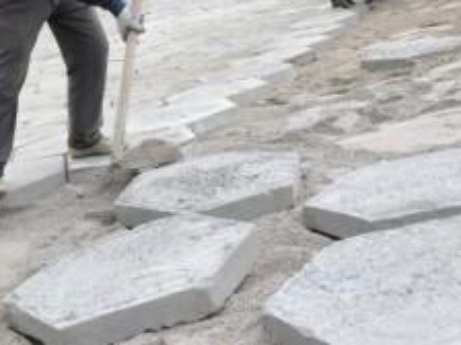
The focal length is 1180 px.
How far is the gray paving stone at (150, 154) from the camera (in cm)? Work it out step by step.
Edge pixels: (118, 162), (180, 146)
Actual span ≈ 24.6 cm
Span in pixels = √((180 − 118)² + (162 − 146)²) = 64 px
Distance = focal length × actual span / span in pixels = 1180 × 24.6 / 64 = 453.6 cm
